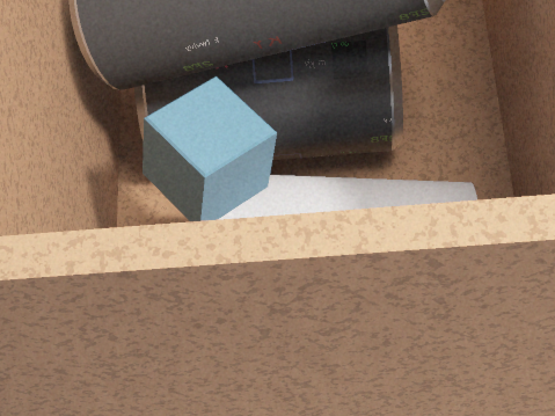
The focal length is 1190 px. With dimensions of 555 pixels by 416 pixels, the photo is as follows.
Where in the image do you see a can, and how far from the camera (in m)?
(239, 2), 0.425 m

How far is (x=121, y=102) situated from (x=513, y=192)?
189mm

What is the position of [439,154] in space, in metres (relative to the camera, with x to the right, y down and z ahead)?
(0.073, -0.024, 0.537)

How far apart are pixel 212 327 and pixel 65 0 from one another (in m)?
0.206

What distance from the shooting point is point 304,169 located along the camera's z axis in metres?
0.539

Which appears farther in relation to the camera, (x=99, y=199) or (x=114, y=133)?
(x=114, y=133)

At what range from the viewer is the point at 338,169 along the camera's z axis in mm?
538

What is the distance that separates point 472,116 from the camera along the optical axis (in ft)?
1.792

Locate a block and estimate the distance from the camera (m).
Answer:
(207, 152), 0.413 m

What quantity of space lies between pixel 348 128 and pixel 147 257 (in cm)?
23.3

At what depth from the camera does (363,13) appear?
42.3cm

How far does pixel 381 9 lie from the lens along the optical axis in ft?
1.384

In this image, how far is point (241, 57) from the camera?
17.54 inches

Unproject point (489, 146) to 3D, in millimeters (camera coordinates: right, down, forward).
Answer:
(96, -28, 537)

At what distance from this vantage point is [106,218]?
1.670 ft

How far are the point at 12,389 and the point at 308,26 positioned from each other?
0.174m

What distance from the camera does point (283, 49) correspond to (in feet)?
1.455
